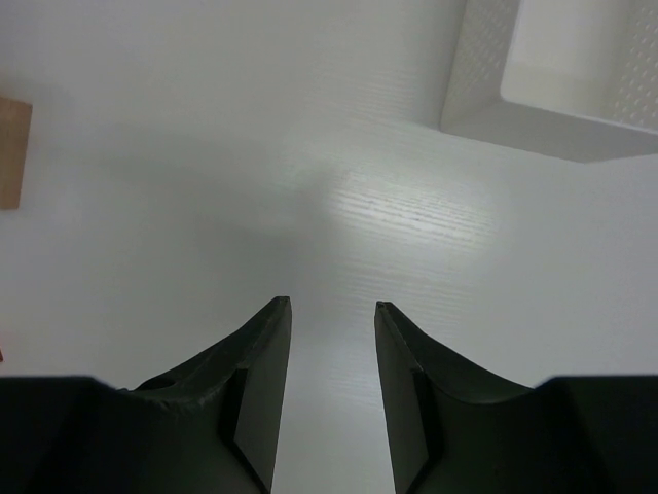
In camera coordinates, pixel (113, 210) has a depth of 0.29 metres.
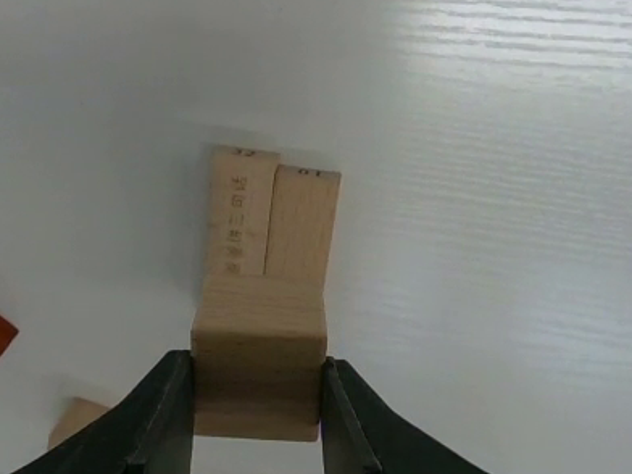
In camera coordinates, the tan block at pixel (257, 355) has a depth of 0.14 metres.
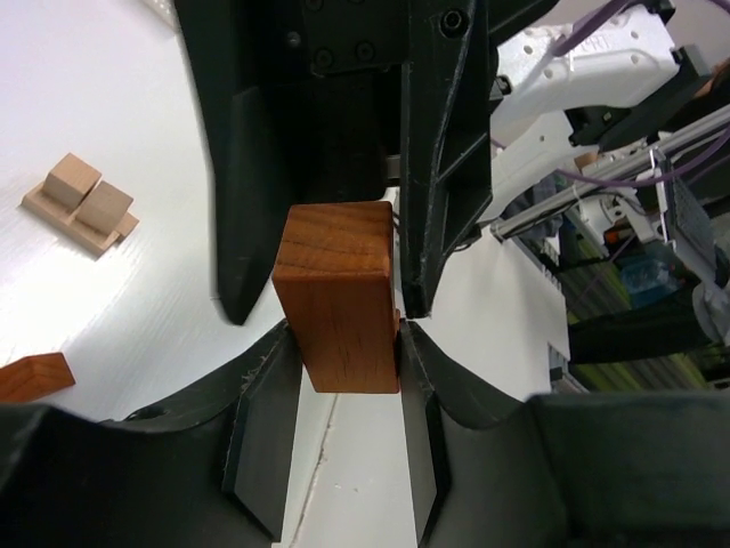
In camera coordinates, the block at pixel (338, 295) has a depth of 0.12 metres.
